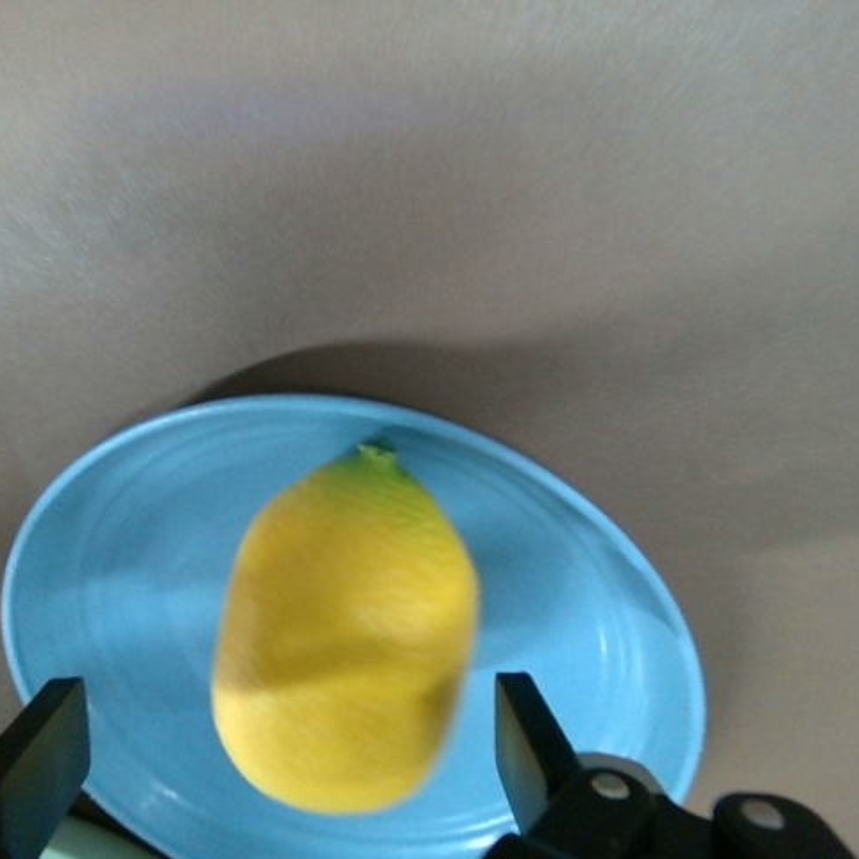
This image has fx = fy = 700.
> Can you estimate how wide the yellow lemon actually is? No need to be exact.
0.06 m
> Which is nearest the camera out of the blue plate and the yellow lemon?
The yellow lemon
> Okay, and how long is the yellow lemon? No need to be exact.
0.09 m
